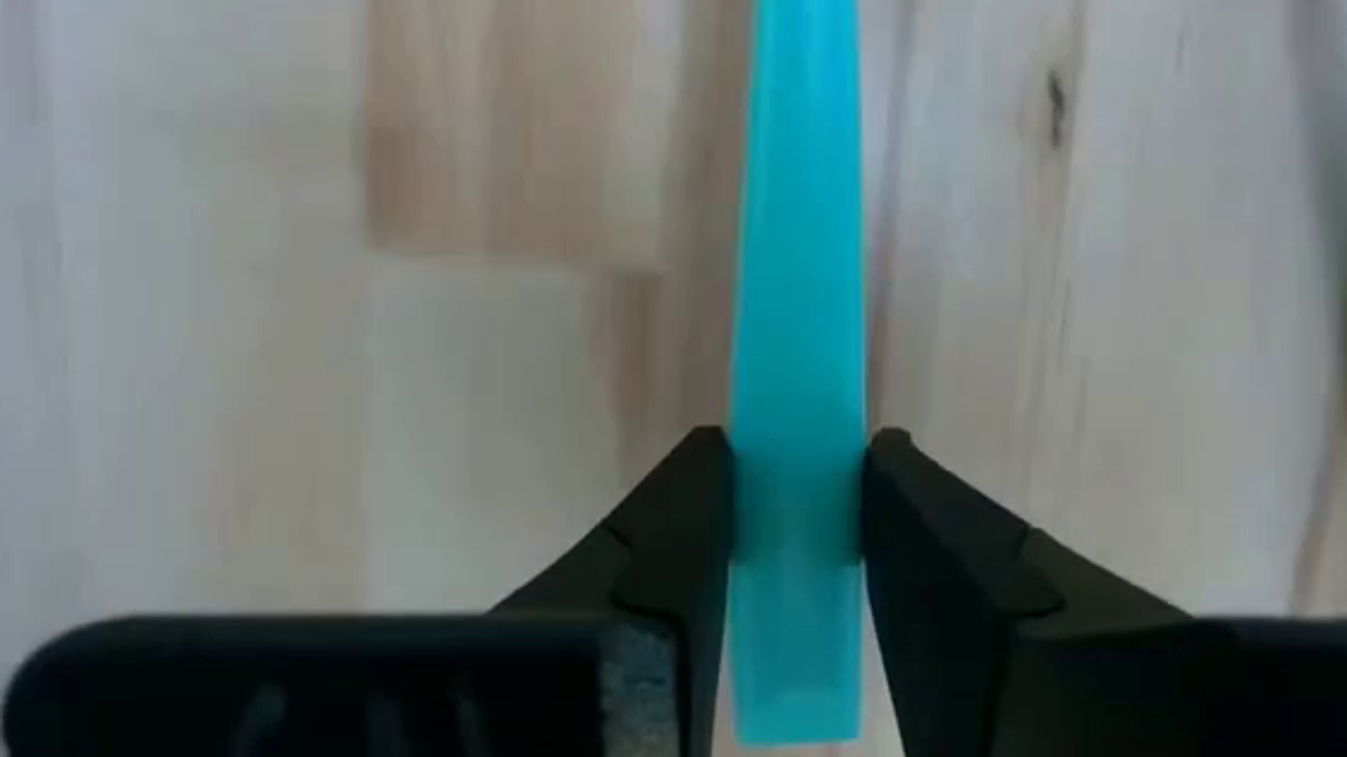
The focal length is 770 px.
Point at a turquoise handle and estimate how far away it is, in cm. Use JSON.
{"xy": [796, 347], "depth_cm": 9.8}
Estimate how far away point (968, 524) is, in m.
0.07
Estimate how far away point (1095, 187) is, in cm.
11.6
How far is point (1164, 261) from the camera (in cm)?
11.9
